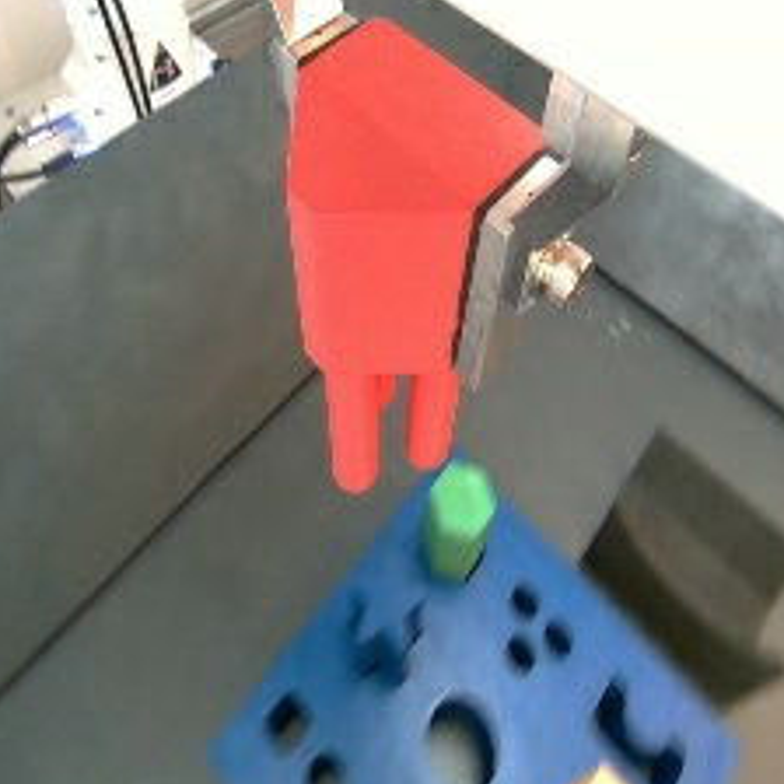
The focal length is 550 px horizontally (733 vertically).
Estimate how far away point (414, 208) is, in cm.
11.1
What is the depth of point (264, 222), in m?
0.472
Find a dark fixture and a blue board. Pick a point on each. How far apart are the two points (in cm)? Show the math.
Dark fixture: pixel (705, 558), depth: about 42.6 cm
Blue board: pixel (488, 680), depth: about 34.2 cm
Difference across the image: about 19.3 cm
Depth difference = 42.6 - 34.2 = 8.4 cm
Total distance = sqrt(difference across the image^2 + depth difference^2) = sqrt(19.3^2 + 8.4^2) = 21.0 cm
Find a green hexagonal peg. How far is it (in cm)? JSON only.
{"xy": [456, 523], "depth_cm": 33.6}
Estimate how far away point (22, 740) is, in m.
0.368
